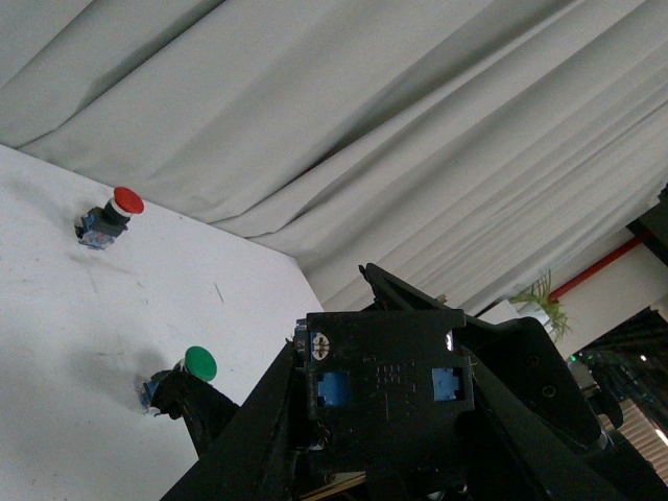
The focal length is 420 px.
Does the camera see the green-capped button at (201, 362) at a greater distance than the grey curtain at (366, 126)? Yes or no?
No.
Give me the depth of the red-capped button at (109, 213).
I'd estimate 470 mm.
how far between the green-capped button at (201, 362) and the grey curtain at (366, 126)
Approximately 506 mm.
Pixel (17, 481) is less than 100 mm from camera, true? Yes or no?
No.
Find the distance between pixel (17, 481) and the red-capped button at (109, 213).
I'd say 277 mm.
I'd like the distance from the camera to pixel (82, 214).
Roughly 511 mm from the viewpoint.
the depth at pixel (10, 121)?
445 mm from the camera.
